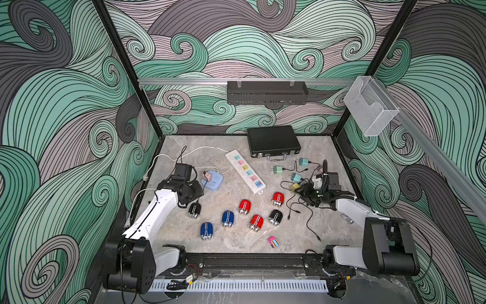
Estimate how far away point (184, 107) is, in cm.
112.1
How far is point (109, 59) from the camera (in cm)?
80.3
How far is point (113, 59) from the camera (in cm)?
82.6
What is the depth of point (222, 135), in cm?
124.7
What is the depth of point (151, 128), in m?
1.176
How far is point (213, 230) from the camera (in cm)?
84.1
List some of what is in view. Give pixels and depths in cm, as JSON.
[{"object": "black usb charging cable", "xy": [295, 168], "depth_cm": 105.6}, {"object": "green charger adapter", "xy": [278, 170], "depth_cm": 103.4}, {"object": "black shaver", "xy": [275, 217], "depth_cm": 84.7}, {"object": "blue shaver", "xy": [227, 216], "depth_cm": 85.6}, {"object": "black briefcase", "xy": [275, 147], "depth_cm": 107.9}, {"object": "beige charger adapter", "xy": [207, 176], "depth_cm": 94.2}]
